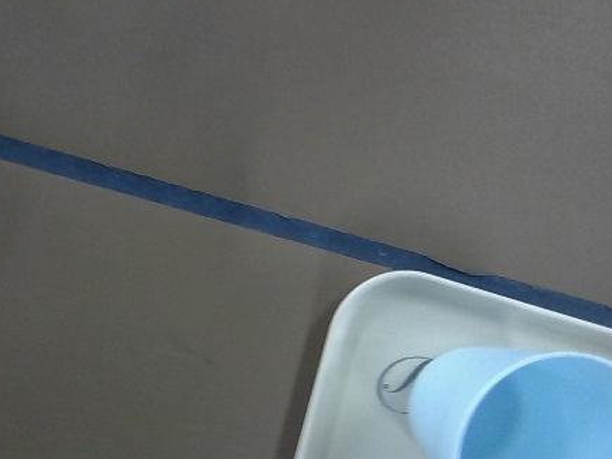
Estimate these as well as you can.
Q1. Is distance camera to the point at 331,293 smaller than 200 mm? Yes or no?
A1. no

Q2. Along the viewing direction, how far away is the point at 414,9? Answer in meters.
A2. 0.305 m

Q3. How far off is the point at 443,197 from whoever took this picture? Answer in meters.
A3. 0.304 m

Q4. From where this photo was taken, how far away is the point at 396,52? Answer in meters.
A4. 0.303 m

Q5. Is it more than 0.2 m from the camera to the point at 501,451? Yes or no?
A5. yes

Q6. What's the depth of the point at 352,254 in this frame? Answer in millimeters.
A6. 297 mm

